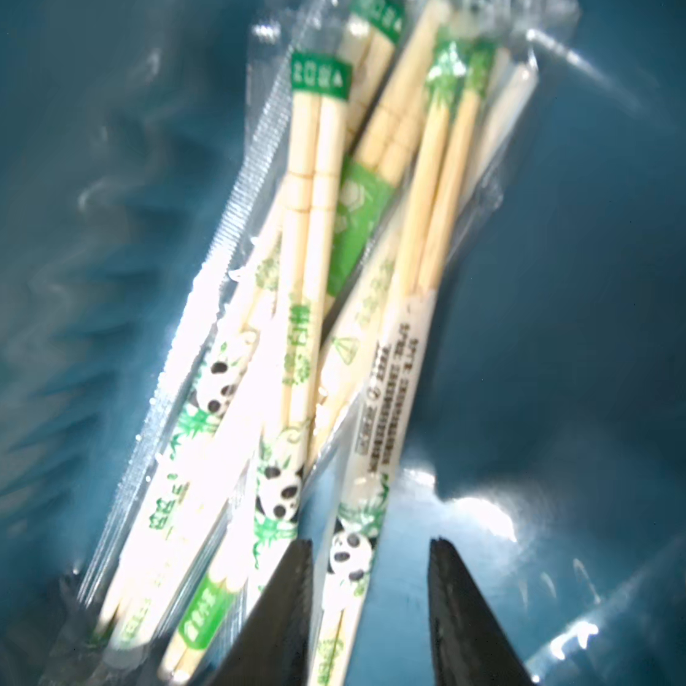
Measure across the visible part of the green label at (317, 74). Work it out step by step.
Actual size: about 1.1 cm
Edges: (291, 69), (350, 80)
Size in pixels = sqrt((350 - 291)^2 + (80 - 69)^2) = 60 px
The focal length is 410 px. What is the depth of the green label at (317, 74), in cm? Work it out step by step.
Distance = focal length * actual size / size in pixels = 410 * 1.1 / 60 = 7.5 cm
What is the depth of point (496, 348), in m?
0.093
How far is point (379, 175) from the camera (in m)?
0.083
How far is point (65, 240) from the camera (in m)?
0.073
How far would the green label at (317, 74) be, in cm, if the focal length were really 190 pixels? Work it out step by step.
Distance = focal length * actual size / size in pixels = 190 * 1.1 / 60 = 3.5 cm
